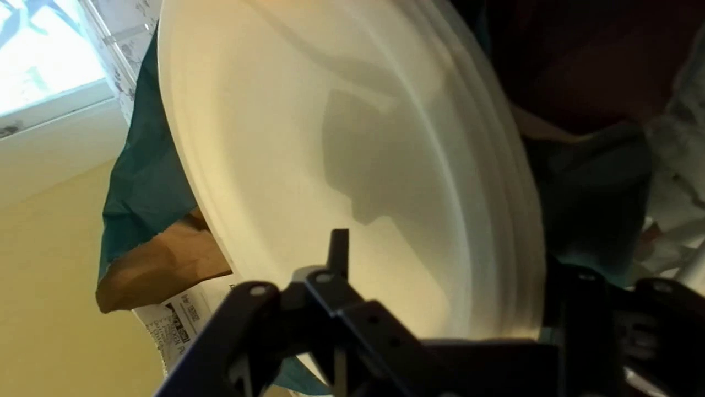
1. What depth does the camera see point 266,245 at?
26.5 cm.
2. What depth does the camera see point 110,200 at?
31.2 cm.
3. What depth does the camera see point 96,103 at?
93.5 cm.
